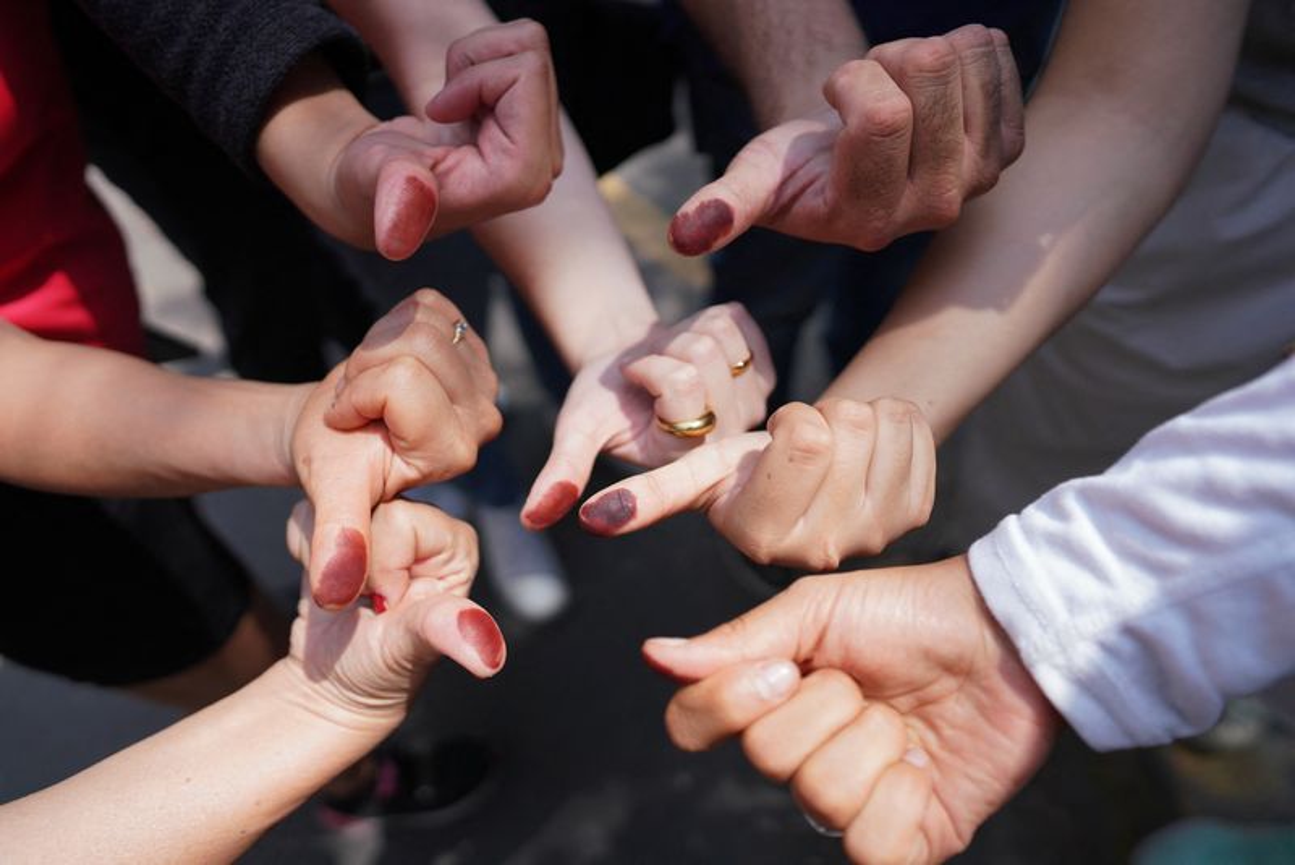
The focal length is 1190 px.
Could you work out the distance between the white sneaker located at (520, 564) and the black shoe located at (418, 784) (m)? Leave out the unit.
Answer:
0.28
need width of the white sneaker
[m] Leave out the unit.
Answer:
0.08
